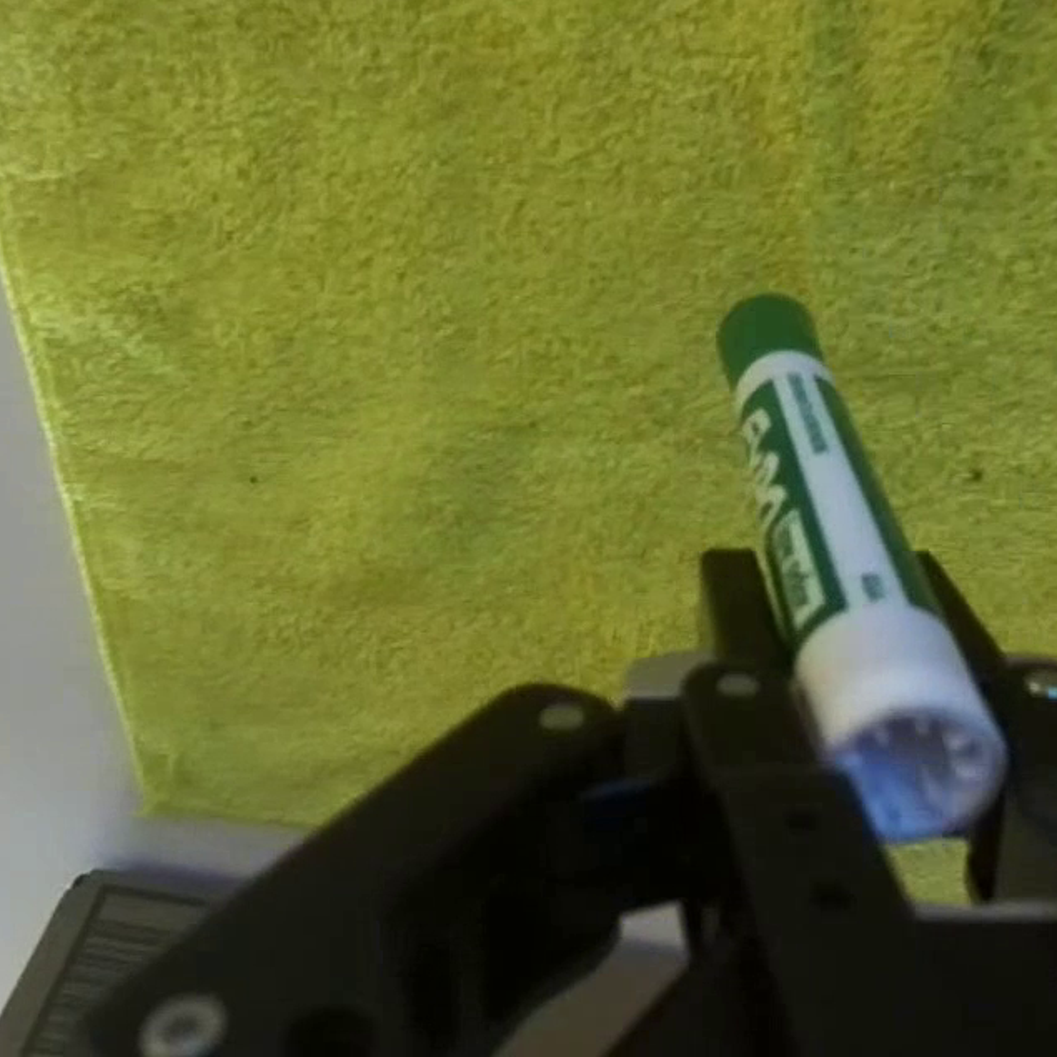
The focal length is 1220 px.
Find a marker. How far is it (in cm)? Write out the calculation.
Position in the image: (823, 501)
Opposite edges: (778, 602), (905, 543)
Size in the image = √((905 − 778)² + (602 − 543)²) = 140 px
Physical size ≈ 1.7 cm
Distance = focal length × physical size / size in the image = 1220 × 1.7 / 140 = 14.8 cm
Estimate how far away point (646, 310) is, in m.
0.271
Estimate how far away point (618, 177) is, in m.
0.253
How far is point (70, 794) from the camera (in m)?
0.385
